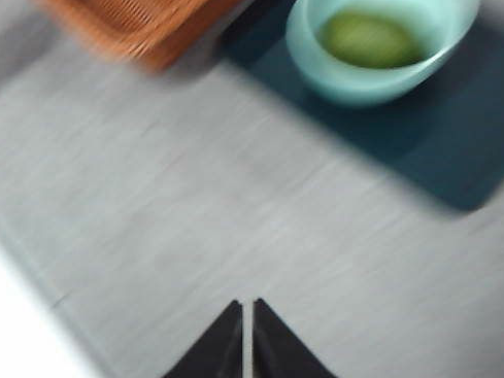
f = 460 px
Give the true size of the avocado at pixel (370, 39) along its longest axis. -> ~8.1 centimetres
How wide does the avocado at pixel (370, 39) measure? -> ~4.0 centimetres
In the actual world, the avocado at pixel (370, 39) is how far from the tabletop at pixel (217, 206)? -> ~16.8 centimetres
